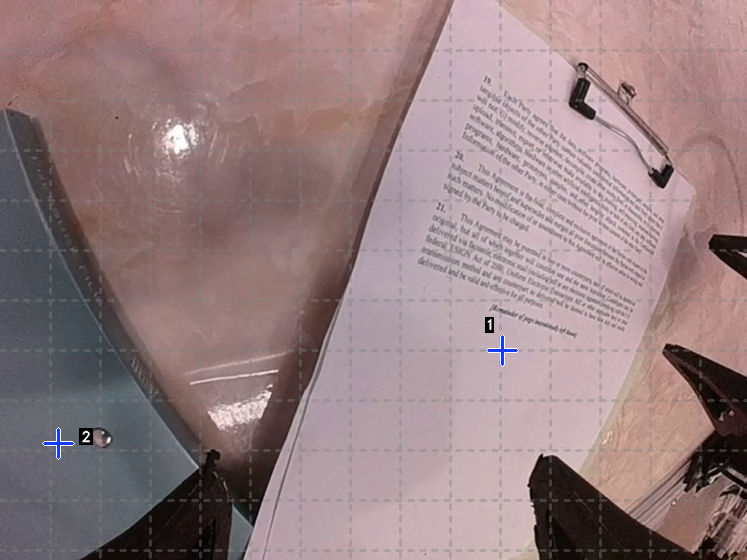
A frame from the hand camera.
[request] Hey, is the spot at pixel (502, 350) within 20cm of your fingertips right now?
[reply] Yes.
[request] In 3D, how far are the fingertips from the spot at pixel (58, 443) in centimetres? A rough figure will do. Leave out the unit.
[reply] 12
